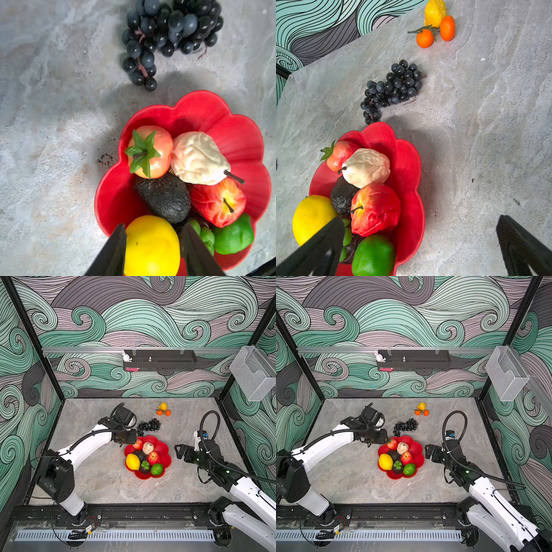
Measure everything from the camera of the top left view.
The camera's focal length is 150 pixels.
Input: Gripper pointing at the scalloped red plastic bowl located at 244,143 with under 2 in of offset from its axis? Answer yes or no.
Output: No.
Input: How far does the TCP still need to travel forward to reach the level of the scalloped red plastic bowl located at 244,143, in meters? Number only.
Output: 0.150
